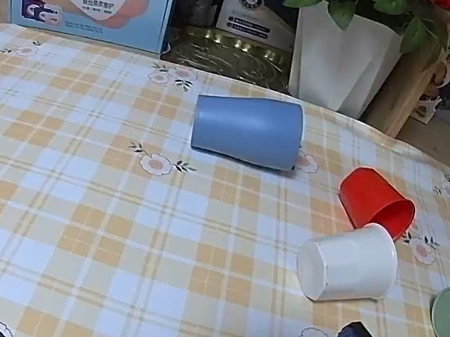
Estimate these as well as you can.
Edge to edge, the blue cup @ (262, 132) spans 6 centimeters.
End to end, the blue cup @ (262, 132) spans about 11 centimeters.
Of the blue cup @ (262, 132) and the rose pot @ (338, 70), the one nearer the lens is the blue cup.
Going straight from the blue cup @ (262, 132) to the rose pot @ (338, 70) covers 21 centimeters.
